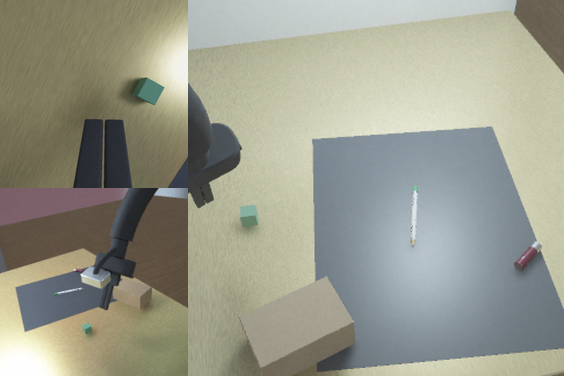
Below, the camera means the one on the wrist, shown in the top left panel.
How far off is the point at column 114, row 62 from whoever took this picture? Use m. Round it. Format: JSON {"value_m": 0.20}
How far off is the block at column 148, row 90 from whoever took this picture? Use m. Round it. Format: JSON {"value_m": 0.18}
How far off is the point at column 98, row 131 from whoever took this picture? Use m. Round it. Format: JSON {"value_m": 0.09}
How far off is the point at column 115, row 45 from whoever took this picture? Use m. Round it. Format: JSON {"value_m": 0.19}
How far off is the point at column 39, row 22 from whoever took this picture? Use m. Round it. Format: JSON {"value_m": 0.19}
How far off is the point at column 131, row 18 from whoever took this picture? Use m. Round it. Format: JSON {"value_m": 0.19}
